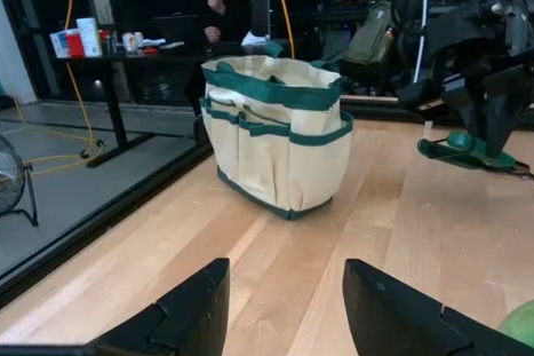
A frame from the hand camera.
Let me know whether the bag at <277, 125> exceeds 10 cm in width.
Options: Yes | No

Yes

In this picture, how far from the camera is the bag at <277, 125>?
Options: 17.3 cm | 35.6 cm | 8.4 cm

35.6 cm

